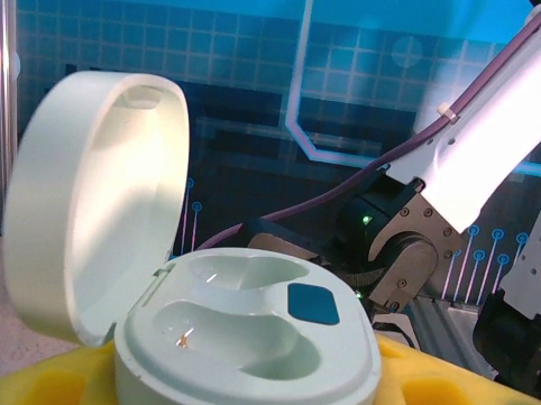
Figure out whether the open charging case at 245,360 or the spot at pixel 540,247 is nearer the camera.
Going with the open charging case at 245,360.

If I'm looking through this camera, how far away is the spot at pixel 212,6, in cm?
The spot at pixel 212,6 sits about 66.0 cm away.

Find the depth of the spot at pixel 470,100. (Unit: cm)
It's about 32.2 cm away.

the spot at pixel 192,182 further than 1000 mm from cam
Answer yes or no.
No.

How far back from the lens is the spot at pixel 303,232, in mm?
Maybe 736 mm.

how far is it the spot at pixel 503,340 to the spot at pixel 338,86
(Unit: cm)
The distance is about 42.0 cm.

